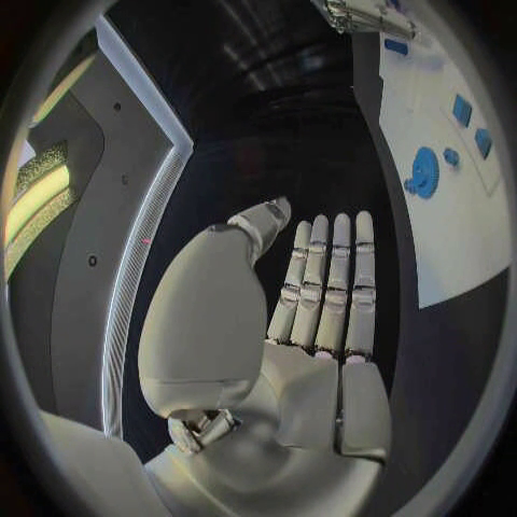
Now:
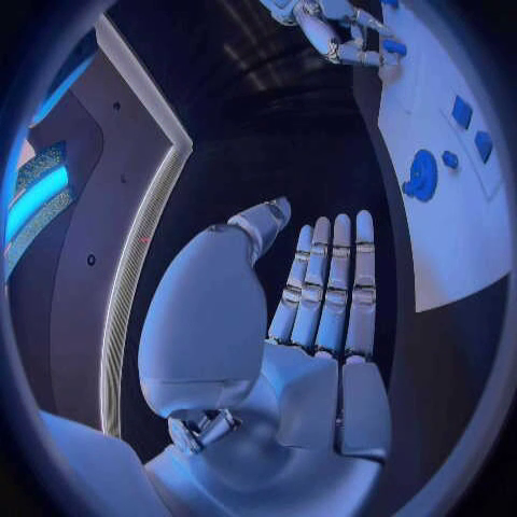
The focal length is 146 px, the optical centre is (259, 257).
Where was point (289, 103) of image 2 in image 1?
[289, 104]
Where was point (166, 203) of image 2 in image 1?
[167, 203]
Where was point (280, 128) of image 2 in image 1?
[280, 128]
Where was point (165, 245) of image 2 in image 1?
[166, 245]
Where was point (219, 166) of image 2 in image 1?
[219, 166]
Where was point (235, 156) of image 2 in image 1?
[235, 157]
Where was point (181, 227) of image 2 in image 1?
[182, 228]
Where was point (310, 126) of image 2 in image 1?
[310, 126]
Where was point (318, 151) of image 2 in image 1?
[318, 151]
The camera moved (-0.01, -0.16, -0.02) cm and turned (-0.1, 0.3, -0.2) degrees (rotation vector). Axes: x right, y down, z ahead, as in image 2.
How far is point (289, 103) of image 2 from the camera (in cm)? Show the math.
In image 1: (289, 104)
Lens distortion: too large to triangulate
Depth by eye: about 96.9 cm
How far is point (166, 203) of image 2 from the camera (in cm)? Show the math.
In image 1: (167, 203)
Lens distortion: too large to triangulate
Depth by eye: about 119.8 cm
